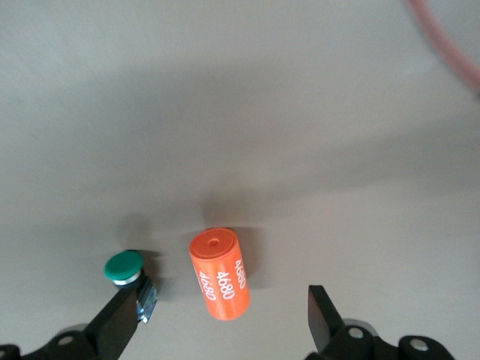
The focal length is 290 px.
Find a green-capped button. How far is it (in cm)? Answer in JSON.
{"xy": [125, 264], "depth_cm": 30.3}
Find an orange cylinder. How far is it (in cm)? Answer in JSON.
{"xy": [215, 254], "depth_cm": 26.0}
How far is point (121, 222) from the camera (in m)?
0.30
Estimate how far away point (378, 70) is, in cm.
20.8
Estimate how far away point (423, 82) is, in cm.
20.8
